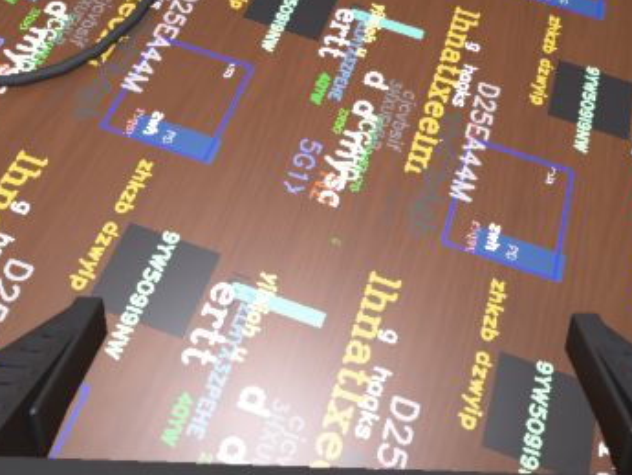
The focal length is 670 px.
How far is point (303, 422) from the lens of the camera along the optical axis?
0.247 meters

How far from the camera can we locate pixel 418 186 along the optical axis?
0.290 metres

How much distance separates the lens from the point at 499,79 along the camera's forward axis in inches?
12.46

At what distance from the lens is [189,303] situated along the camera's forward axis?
0.860 ft

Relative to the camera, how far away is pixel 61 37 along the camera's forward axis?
30.9 centimetres

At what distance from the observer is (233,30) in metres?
0.318

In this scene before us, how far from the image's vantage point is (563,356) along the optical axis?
0.263 m

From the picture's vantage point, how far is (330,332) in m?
0.261
